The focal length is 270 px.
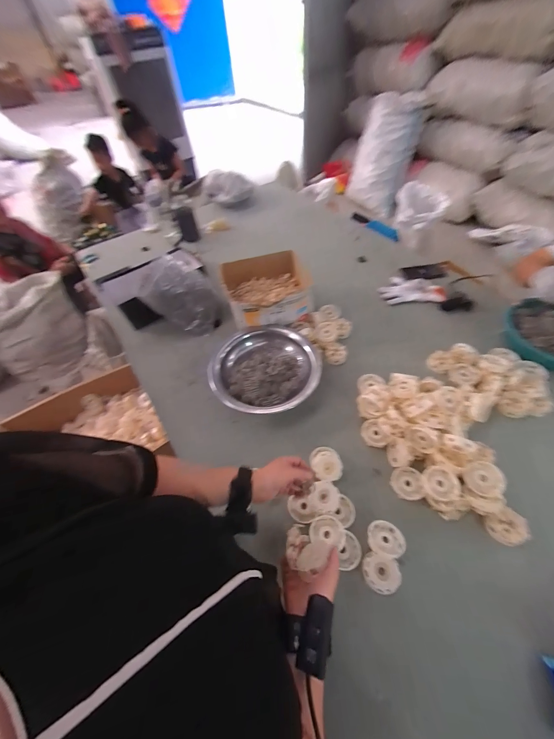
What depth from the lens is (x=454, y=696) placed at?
450 mm

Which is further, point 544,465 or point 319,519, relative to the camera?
point 544,465

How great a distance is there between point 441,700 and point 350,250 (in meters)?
1.326

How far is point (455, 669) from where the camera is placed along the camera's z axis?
48.1 cm

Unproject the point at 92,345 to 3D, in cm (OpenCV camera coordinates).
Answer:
(-103.9, -13.8, 153.9)

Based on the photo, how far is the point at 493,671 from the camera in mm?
466

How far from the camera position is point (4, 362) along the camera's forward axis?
1.498m

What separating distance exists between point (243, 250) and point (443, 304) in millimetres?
920

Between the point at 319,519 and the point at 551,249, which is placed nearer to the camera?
the point at 319,519

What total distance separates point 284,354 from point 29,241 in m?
1.913

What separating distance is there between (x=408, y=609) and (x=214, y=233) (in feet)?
5.013

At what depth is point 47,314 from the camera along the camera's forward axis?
1520mm

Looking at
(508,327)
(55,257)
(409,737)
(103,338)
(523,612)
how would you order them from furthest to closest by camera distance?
(55,257) > (103,338) > (508,327) > (523,612) > (409,737)

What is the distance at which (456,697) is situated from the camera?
0.449 meters

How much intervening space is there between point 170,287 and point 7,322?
127.0cm

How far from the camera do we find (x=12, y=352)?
151.1cm

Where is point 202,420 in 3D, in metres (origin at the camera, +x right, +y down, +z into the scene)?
(-0.202, 0.139, 0.741)

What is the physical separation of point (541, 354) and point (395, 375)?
1.408 ft

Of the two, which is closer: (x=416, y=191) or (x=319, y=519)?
(x=319, y=519)

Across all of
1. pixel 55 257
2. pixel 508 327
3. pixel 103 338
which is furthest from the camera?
pixel 55 257

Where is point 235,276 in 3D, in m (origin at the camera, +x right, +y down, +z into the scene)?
(-0.149, -0.336, 0.988)

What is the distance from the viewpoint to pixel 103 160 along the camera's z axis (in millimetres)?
1815

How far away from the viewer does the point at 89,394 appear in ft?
4.412
